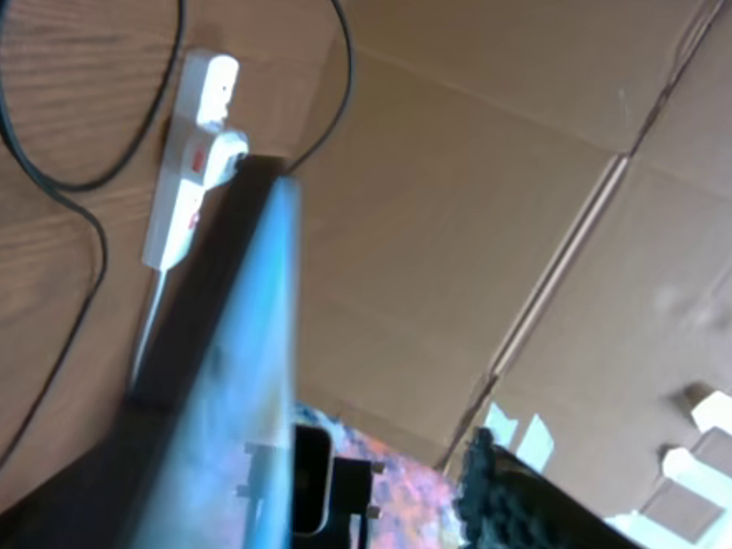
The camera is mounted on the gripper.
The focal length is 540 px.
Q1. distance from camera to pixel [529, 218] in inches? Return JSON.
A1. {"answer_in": 32.2}

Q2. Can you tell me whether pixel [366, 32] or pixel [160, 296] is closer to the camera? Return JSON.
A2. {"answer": "pixel [160, 296]"}

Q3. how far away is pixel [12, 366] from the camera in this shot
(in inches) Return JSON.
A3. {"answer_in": 14.8}

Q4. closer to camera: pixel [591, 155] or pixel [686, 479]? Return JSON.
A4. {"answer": "pixel [591, 155]"}

